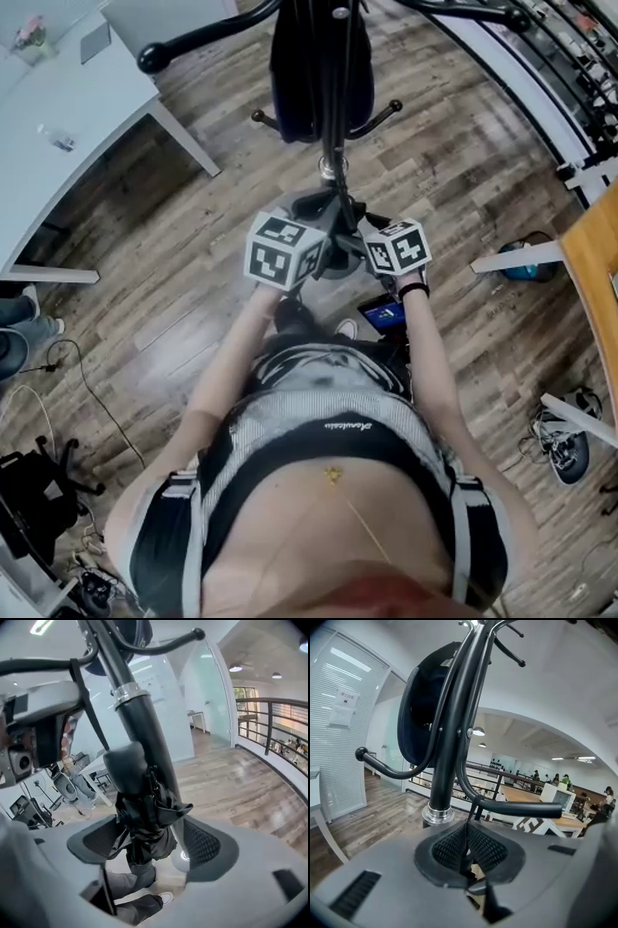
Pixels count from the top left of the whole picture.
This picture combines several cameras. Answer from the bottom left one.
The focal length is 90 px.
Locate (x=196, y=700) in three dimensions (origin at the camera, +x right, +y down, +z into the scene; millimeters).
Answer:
(1358, -2271, 2222)

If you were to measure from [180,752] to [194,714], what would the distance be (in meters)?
1.931

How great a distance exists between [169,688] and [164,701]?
26.4 cm

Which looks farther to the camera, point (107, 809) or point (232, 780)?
point (107, 809)

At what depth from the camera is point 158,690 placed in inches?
47.66

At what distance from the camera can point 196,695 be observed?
2.075 metres

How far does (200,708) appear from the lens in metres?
2.395

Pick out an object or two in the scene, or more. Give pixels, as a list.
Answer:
- umbrella [141, 800]

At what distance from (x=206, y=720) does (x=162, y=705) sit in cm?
211.3

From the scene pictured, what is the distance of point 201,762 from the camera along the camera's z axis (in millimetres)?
1570

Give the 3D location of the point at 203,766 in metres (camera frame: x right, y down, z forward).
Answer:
(0.866, -0.127, 1.474)

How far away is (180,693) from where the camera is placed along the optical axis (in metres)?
1.209

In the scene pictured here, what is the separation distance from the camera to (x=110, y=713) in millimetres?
1451

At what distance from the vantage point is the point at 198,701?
216.6cm

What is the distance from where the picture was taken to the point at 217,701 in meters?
1.445

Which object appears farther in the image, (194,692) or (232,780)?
(194,692)

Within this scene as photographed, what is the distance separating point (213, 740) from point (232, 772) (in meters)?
1.486

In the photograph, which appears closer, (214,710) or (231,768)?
(231,768)
